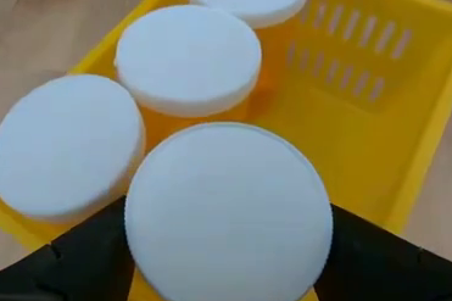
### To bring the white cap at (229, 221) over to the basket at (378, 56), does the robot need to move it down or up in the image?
up

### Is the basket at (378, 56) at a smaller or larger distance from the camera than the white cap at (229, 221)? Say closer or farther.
farther

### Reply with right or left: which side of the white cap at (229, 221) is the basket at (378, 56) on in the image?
right

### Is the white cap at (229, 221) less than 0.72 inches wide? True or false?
false

